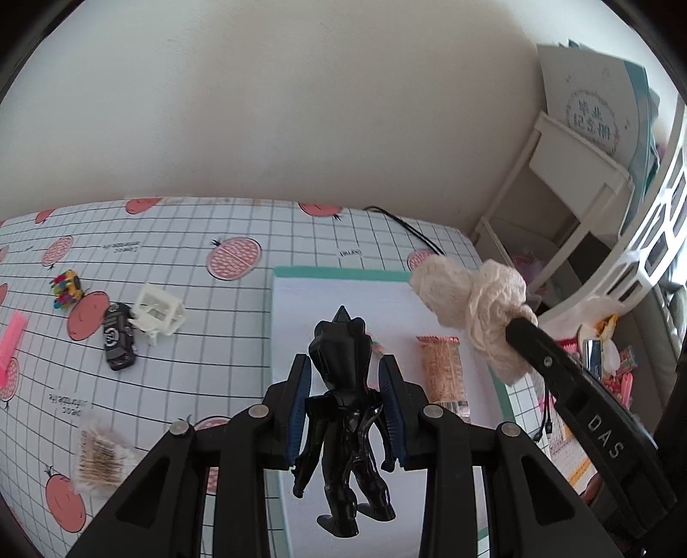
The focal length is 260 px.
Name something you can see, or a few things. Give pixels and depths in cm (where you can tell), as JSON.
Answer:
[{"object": "clear packet", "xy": [98, 455]}, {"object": "multicoloured toy", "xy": [67, 287]}, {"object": "pastel bracelet", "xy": [377, 346]}, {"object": "black toy car", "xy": [118, 343], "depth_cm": 16.4}, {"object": "wrapped snack bar", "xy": [442, 374], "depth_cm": 22.5}]

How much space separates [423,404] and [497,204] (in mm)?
503

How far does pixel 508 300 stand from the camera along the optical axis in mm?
132

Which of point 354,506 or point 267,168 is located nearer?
point 354,506

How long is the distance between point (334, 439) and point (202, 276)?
0.233m

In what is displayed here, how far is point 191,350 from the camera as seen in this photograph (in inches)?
8.17

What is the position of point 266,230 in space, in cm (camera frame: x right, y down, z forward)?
(-9.5, -8.1, 31.8)

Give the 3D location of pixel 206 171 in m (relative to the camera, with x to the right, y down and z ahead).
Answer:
(-0.225, -0.206, 0.364)

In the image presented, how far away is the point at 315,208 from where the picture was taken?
0.363m

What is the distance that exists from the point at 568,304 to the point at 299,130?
0.444 m

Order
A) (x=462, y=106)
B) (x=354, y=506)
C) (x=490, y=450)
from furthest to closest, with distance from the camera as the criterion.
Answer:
(x=462, y=106) → (x=354, y=506) → (x=490, y=450)

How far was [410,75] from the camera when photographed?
10.76 inches

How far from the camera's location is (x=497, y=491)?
0.048m

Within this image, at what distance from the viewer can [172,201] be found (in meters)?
0.312

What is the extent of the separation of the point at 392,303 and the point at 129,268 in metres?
0.312

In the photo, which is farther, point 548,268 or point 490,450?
point 548,268

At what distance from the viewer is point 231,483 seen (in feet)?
0.155

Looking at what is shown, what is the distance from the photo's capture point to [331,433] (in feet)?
0.311
